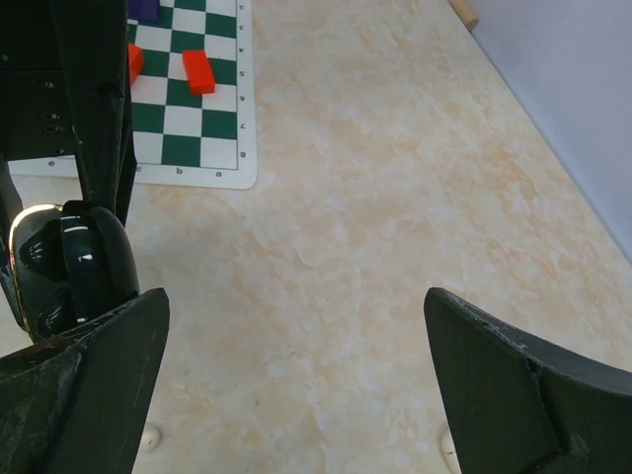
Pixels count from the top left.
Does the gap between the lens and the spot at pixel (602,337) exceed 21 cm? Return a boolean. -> true
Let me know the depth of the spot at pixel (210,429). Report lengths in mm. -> 327
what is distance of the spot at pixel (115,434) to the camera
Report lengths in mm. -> 104
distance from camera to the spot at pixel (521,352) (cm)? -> 9
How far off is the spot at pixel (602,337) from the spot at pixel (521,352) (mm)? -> 474
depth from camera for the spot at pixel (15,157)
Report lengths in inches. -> 7
